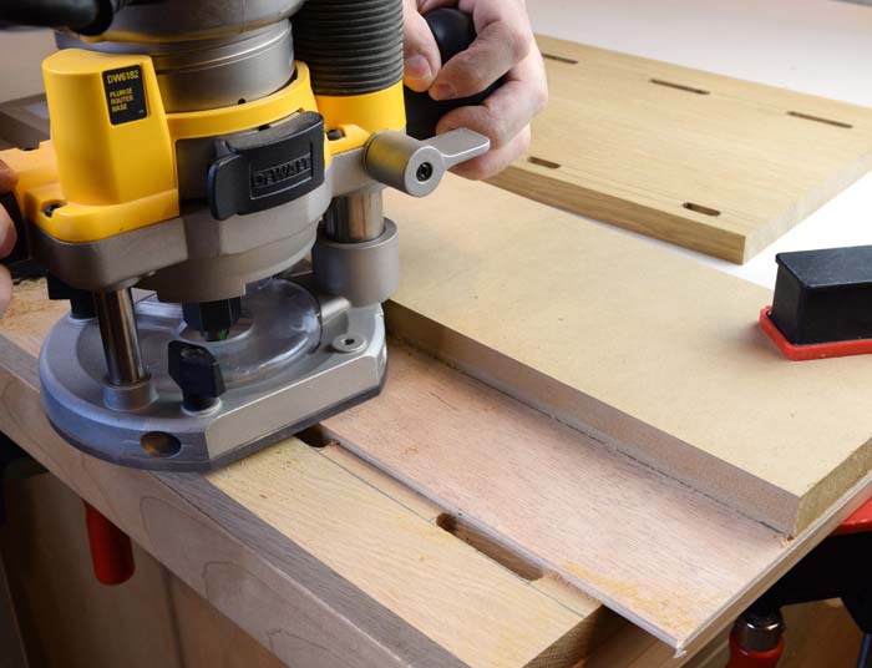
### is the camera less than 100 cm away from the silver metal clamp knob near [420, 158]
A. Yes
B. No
A. Yes

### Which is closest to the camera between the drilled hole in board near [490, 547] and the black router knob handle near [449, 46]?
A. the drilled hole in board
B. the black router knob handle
A. the drilled hole in board

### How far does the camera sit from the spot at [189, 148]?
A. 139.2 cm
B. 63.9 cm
B. 63.9 cm

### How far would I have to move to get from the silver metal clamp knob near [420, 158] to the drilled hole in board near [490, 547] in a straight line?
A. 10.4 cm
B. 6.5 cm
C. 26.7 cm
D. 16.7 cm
D. 16.7 cm

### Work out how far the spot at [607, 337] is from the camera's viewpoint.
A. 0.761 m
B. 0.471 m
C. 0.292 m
A. 0.761 m

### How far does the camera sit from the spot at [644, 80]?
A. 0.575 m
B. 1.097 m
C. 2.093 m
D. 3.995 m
B. 1.097 m

